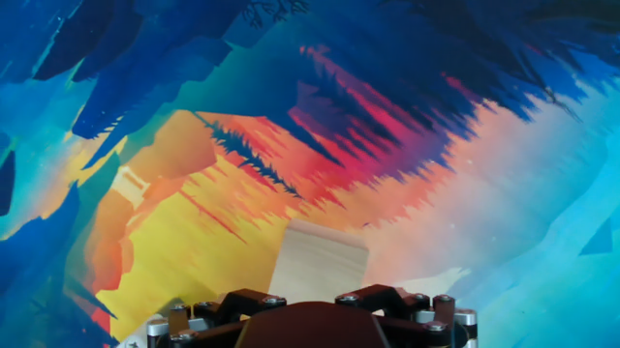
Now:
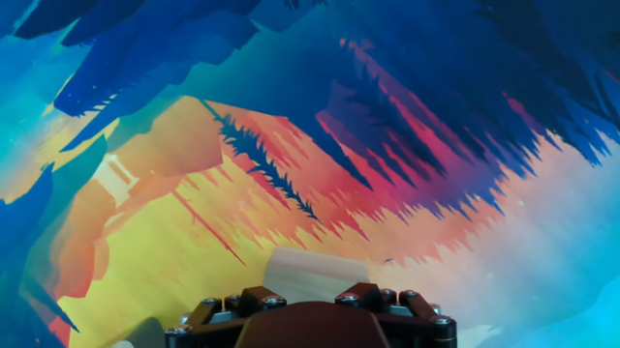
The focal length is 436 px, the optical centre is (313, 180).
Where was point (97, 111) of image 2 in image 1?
[108, 132]
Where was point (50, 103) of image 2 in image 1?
[69, 131]
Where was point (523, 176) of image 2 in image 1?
[468, 139]
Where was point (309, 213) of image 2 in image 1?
[294, 193]
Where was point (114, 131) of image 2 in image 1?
[124, 147]
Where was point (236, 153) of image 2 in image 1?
[227, 151]
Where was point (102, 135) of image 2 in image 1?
[114, 152]
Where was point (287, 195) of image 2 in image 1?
[274, 181]
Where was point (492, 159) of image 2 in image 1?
[440, 129]
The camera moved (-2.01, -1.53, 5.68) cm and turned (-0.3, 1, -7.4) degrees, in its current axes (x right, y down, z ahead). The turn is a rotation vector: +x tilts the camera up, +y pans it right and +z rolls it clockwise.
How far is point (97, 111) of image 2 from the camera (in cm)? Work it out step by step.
In image 1: (108, 132)
Lens distortion: small
Corrected for the turn = (108, 132) rotated by (0.3, -1, 7.4) degrees = (107, 103)
Disparity in x = 107 - 97 = 10 px
Pixels from centre = 107 - 313 = -206 px
Depth = (focal length * move right - pixels from centre * move ahead) / disparity = (436 * (-2.01) - (-206) * 5.68) / 10 = (-876.36 - (-1170.08)) / 10 = 293.72 / 10 = 29.4 cm
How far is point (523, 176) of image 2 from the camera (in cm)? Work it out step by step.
In image 1: (468, 139)
Lens distortion: small
Corrected for the turn = (468, 139) rotated by (0.3, -1, 7.4) degrees = (464, 157)
Disparity in x = 464 - 523 = -59 px
Pixels from centre = 464 - 313 = 151 px
Depth = (focal length * move right - pixels from centre * move ahead) / disparity = (436 * (-2.01) - 151 * 5.68) / (-59) = (-876.36 - 857.68) / (-59) = -1734.04 / (-59) = 29.4 cm
